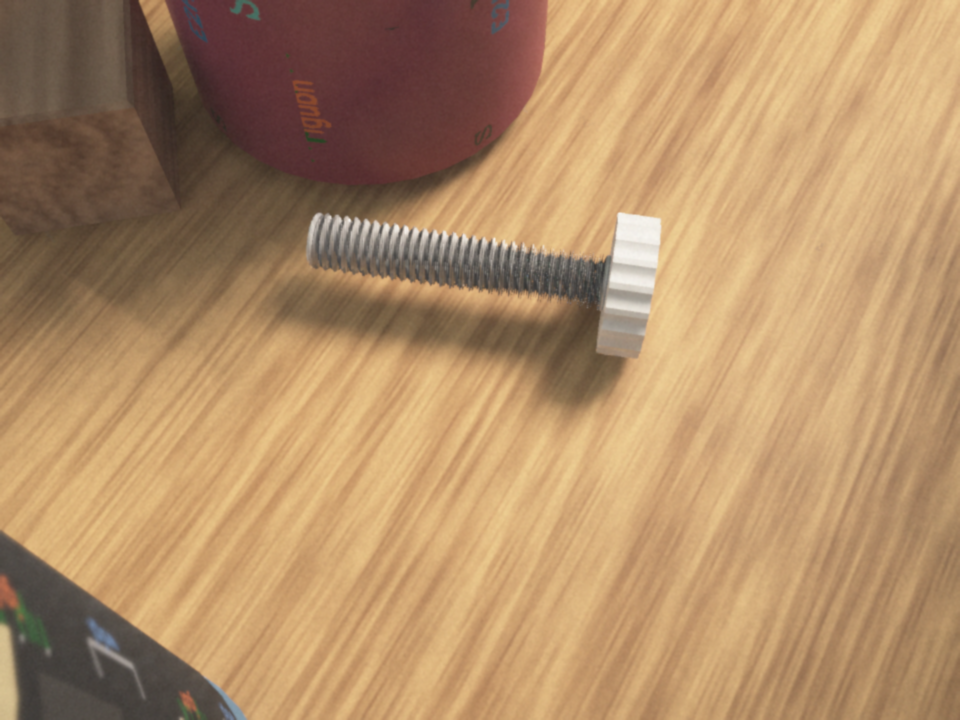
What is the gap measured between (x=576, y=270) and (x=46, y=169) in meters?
0.112

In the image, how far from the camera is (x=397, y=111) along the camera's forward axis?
0.209 metres

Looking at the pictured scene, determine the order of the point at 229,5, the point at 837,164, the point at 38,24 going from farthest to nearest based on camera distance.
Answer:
the point at 837,164 → the point at 38,24 → the point at 229,5

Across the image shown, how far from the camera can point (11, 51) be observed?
207mm

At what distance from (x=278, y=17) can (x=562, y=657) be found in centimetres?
12.8

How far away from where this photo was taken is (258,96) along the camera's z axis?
0.688ft

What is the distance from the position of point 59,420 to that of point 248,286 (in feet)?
0.157

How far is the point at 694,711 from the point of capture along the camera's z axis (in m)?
0.184

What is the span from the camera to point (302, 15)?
0.606ft

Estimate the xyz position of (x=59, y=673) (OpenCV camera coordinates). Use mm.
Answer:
(-37, 28, 90)

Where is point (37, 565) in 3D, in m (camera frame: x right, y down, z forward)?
(-0.045, 0.021, 0.103)

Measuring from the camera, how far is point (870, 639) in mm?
190

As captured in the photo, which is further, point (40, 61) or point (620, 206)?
point (620, 206)

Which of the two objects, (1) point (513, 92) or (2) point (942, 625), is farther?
(1) point (513, 92)

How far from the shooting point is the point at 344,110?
0.207 m

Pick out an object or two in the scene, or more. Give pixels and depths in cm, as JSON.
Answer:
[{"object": "bolt", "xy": [506, 268], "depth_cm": 20.5}]

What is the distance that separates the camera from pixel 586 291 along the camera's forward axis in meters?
0.206

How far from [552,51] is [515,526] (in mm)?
123
